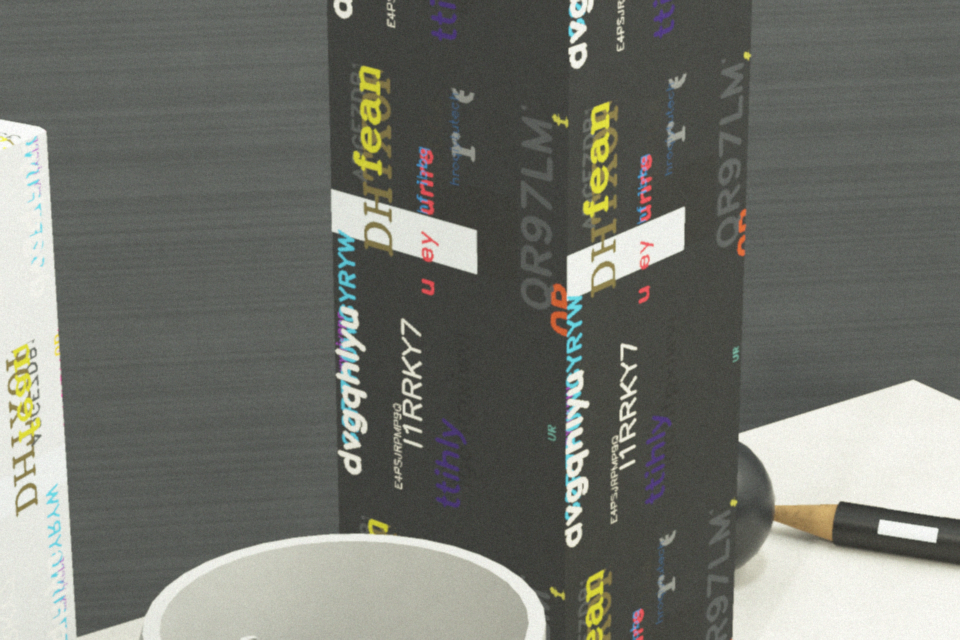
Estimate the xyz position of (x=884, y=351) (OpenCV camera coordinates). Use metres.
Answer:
(0.151, 0.012, 1.109)

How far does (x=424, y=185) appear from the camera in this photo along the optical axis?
2.200 ft

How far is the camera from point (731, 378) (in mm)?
711

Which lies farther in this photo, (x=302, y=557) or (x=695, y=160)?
(x=695, y=160)

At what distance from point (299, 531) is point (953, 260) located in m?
0.262

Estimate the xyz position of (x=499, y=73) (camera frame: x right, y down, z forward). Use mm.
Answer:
(4, -54, 646)

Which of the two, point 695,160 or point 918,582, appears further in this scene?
point 918,582

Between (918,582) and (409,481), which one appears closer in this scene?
(409,481)

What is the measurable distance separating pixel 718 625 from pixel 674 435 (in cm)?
6.1

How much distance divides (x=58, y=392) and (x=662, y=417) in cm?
20.2

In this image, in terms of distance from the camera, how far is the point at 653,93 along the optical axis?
0.658m

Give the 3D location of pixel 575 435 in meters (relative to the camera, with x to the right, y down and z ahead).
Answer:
(0.021, 0.026, 0.666)

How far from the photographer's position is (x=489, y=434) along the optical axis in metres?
0.679

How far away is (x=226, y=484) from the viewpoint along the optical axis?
3.594 feet

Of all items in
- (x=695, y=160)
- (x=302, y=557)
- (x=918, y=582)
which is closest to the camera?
(x=302, y=557)

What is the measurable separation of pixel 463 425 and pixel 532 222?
0.058 meters

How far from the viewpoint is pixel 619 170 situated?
0.655 meters

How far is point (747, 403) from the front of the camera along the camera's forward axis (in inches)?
43.71

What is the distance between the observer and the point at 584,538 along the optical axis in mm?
679

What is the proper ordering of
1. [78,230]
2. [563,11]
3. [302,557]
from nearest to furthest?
1. [302,557]
2. [563,11]
3. [78,230]

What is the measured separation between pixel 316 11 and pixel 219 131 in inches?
2.16

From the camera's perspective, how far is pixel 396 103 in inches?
26.33

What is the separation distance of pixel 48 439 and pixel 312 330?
0.551m
